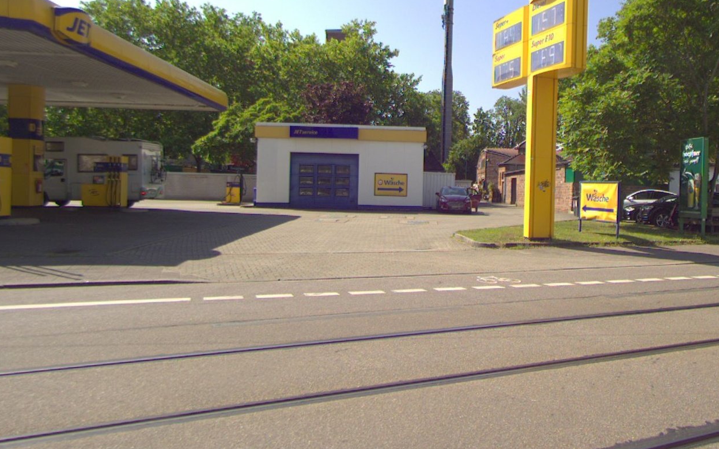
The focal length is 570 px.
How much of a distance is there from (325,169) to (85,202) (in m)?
12.2

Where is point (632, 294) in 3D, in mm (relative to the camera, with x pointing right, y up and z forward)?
(4173, -1033, 8306)

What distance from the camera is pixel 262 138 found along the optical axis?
31771mm

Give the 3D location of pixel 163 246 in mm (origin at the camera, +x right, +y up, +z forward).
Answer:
(-4237, -454, 13090)

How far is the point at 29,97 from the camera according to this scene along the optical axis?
23638 millimetres

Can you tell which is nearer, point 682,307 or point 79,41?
point 682,307

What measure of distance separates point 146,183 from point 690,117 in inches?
892

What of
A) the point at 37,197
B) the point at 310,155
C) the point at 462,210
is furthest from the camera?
the point at 310,155

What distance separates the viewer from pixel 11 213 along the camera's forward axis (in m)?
19.0

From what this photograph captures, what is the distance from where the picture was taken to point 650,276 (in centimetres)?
1008

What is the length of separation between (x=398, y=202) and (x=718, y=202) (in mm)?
16133

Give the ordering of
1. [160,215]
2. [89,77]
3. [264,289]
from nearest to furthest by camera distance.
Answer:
[264,289] < [160,215] < [89,77]

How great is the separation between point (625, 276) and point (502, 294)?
3424 millimetres

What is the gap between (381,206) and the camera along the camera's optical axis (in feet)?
103

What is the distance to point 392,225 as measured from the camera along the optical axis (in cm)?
1969

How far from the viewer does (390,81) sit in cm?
5381

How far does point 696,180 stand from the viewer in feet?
57.8

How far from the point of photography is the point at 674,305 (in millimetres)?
7488

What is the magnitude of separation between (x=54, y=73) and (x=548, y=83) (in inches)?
691

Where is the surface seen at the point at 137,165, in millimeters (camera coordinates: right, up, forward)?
(-9397, 2469, 25517)

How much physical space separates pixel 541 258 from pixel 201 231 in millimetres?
9169

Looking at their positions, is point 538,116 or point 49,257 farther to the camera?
point 538,116

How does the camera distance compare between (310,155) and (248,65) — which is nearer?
(310,155)
